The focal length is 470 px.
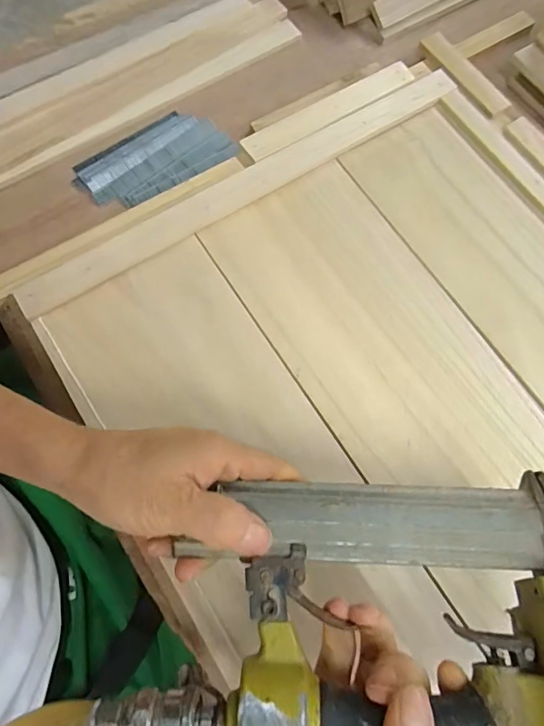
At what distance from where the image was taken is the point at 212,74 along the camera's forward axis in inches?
18.08

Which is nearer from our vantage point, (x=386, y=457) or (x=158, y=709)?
(x=158, y=709)

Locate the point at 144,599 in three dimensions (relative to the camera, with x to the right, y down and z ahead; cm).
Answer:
(-9.6, 17.8, 36.6)

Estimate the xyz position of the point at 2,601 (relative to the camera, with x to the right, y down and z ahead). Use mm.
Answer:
(-156, 137, 279)

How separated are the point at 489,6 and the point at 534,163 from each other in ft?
0.74

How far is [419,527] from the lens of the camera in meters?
0.26

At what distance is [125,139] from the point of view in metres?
0.43

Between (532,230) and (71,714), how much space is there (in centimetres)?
47.9

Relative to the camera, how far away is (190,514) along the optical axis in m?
0.24

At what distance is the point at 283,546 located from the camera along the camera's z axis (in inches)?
10.09

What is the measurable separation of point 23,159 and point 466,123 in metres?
0.42

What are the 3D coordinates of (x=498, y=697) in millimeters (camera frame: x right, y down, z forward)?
(103, 151, 222)

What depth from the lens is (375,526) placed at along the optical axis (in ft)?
0.84

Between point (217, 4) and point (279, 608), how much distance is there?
0.55 meters

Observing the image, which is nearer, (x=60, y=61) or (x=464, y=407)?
(x=464, y=407)

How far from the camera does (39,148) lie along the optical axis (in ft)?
1.36

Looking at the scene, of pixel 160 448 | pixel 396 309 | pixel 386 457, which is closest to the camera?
pixel 160 448

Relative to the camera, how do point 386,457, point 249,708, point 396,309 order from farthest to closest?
point 396,309, point 386,457, point 249,708

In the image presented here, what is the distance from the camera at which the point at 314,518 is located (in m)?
0.26

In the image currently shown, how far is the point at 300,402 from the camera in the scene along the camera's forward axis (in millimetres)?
368

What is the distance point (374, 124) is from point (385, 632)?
0.41m

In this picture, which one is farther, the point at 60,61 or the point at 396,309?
the point at 60,61

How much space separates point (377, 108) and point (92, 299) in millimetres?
320
